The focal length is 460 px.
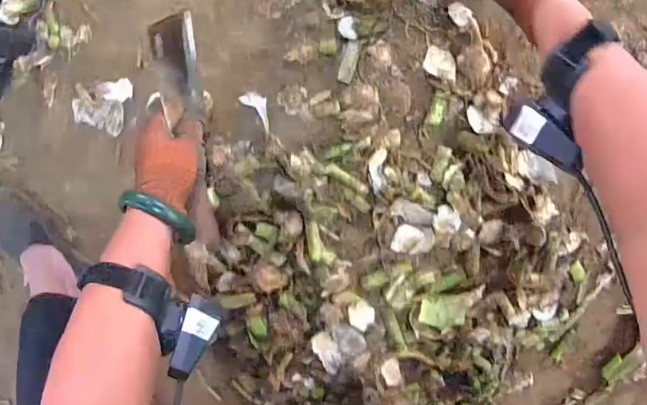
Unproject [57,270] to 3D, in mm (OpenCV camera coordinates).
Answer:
(-330, 98, 499)

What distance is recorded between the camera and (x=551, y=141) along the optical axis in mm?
301

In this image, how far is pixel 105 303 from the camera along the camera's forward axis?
0.289 meters

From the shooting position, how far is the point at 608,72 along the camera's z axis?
9.51 inches

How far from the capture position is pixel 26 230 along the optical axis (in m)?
0.555

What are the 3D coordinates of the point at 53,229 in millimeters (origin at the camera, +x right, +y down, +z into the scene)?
(-370, 51, 552)

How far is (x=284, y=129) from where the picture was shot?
0.468m

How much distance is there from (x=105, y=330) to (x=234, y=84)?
0.956 ft

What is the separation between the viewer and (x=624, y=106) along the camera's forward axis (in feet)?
0.756

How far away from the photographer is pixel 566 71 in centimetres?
27.6

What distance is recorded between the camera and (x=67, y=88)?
19.90 inches

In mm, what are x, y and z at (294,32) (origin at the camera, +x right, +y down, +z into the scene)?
(-31, -175, 450)

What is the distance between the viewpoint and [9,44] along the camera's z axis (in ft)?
1.518
